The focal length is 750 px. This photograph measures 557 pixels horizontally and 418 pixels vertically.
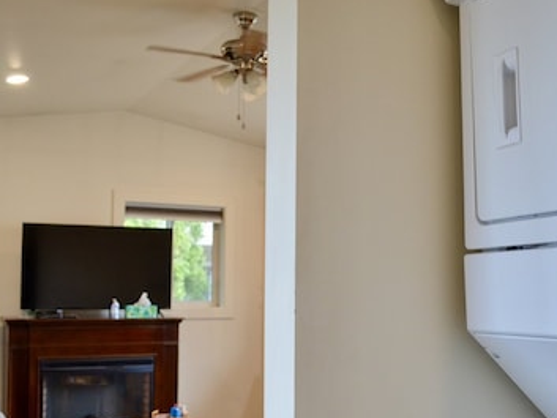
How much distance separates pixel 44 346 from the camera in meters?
5.48

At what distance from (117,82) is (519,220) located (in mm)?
4531

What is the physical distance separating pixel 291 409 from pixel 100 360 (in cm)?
476

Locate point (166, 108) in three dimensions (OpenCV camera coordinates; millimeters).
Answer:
(-870, -789, 6061)

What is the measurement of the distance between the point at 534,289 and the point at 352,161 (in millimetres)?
348

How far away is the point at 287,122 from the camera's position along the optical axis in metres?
1.18

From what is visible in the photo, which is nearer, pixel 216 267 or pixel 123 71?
pixel 123 71

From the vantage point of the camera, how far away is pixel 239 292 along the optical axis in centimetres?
653

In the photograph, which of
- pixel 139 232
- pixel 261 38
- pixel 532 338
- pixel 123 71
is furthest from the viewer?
pixel 139 232

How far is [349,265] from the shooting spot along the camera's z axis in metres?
1.18

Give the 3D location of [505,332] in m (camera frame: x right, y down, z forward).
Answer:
(0.35, 0.19, 1.13)

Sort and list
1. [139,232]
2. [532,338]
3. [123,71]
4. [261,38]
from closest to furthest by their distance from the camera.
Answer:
[532,338]
[261,38]
[123,71]
[139,232]

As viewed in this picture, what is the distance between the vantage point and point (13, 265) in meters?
5.80

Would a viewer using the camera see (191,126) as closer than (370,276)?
No

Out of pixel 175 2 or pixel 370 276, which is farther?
pixel 175 2

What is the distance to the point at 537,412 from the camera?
1318 mm

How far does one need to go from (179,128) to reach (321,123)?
5.44 m

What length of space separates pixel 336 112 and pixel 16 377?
484cm

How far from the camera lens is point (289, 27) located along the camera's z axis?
1.19m

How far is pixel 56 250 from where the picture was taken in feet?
18.8

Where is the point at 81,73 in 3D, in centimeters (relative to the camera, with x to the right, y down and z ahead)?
(-123, -85, 493)

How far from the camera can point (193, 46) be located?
4.72 m

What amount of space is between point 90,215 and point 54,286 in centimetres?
69
